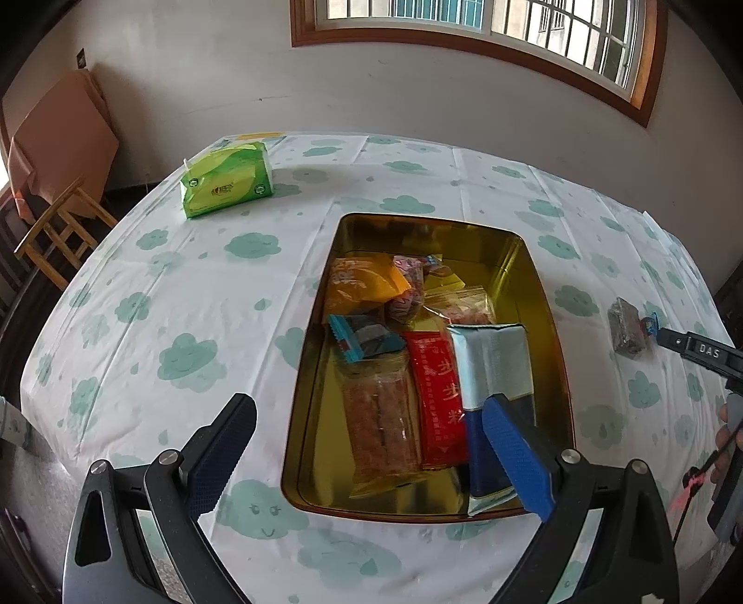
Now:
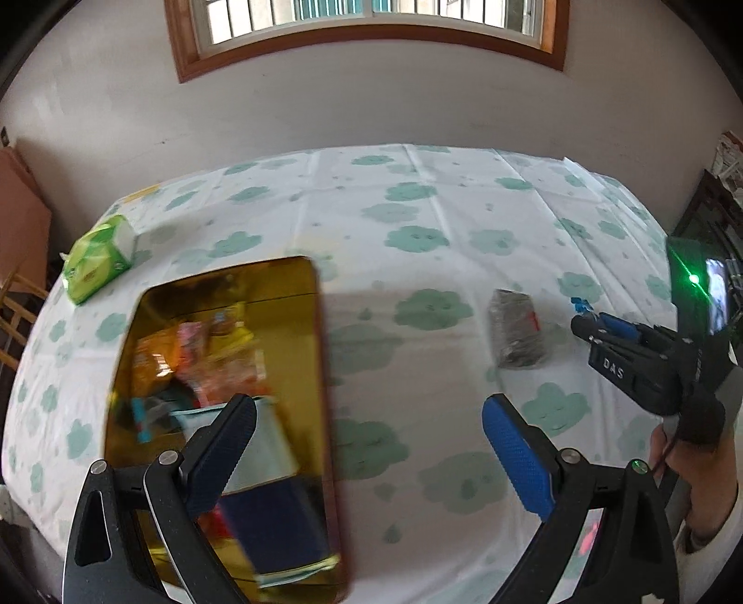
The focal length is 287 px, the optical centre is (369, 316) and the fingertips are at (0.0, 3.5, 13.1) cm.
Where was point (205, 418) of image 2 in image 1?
[486, 333]
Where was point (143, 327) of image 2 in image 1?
[339, 248]
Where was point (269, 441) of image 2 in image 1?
[525, 361]
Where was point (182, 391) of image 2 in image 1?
[386, 319]
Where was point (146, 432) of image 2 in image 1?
[357, 351]
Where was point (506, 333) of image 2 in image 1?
[626, 327]
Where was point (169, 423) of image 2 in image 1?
[382, 346]
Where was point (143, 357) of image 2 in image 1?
[346, 276]
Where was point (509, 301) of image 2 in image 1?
[626, 307]
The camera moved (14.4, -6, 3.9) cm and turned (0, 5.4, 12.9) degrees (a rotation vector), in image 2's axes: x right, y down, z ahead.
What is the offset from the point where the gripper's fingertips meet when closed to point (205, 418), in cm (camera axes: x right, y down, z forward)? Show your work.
Same point in image 1: (486, 333)
Lens distortion: too large to triangulate
Estimated depth ≈ 13.2 cm
Right of the camera ≈ -9.0 cm
Down from the camera ≈ 5.6 cm
Offset = (right, down, depth) − fingertips = (-9.0, 5.6, 13.2) − (0.0, 3.5, 13.1) = (-9.0, 2.1, 0.1) cm
Between the fingers? no
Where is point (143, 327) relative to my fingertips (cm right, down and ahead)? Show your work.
Same point in image 1: (339, 248)
Lens distortion: too large to triangulate
Estimated depth ≈ 20.1 cm
Right of the camera ≈ -20.6 cm
Down from the camera ≈ 1.0 cm
Offset = (right, down, depth) − fingertips = (-20.6, 1.0, 20.1) − (0.0, 3.5, 13.1) = (-20.6, -2.5, 7.0) cm
Between the fingers? no
